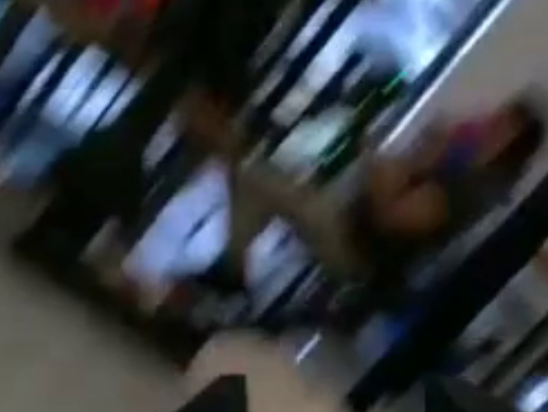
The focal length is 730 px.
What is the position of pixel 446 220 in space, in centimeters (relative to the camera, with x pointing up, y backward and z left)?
(-5.3, -244.1, -57.5)

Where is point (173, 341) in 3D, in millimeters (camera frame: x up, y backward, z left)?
(-143, -754, 107)

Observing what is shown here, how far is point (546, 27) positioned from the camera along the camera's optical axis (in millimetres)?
2896

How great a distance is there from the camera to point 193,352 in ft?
2.50

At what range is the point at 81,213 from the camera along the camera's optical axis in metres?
0.71

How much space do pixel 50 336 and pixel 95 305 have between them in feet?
0.32

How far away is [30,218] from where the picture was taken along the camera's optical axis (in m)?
0.77

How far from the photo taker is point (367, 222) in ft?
8.31

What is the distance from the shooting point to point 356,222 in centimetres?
262.2

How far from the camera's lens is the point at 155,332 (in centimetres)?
75.1

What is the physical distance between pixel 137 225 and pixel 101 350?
0.13m

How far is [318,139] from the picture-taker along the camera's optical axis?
2.66m

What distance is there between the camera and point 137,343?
75.3cm

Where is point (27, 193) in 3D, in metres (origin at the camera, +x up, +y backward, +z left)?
(0.012, -0.793, 0.268)
